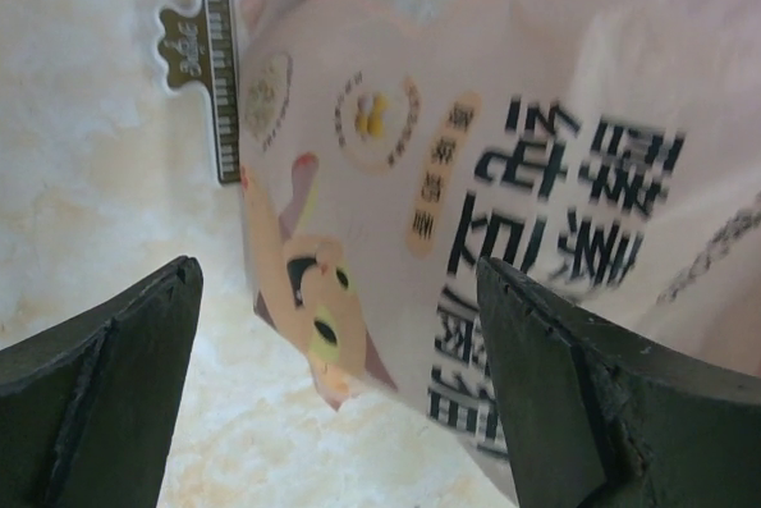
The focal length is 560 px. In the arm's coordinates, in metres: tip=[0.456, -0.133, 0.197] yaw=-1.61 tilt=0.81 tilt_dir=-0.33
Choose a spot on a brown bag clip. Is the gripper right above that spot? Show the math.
Brown bag clip: at (214, 36)
Going straight down, the gripper lands at: (282, 231)
Gap right in the picture ≈ -0.018 m
Gap up in the picture ≈ 0.091 m
Picture right, in the arm's axes = (cos(yaw), sin(yaw)) = (cos(-1.61), sin(-1.61)) = (-0.039, -0.999)
Picture up, in the arm's axes = (-sin(yaw), cos(yaw)) = (0.999, -0.039)
Move = gap right · picture right + gap up · picture up = -0.018 · (-0.039, -0.999) + 0.091 · (0.999, -0.039) = (0.092, 0.014) m
Target = tip + move = (0.456, -0.133) + (0.092, 0.014) = (0.548, -0.119) m
Distance to move = √(0.092² + 0.014²) = 0.093 m
Lined up (within 0.02 m)? 0.093 ≥ 0.02, so no
